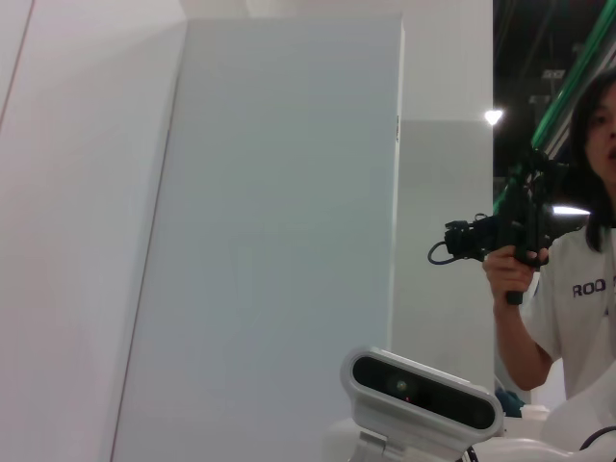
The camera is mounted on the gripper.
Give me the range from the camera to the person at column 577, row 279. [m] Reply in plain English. In this image, the depth of the person at column 577, row 279 is roughly 1.063 m.
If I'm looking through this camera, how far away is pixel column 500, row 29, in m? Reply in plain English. The distance between the camera and pixel column 500, row 29 comes out to 5.019 m.
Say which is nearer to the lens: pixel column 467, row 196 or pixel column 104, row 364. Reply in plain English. Measured from the camera, the closer of pixel column 467, row 196 and pixel column 104, row 364 is pixel column 104, row 364.
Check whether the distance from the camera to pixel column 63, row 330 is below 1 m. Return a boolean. true
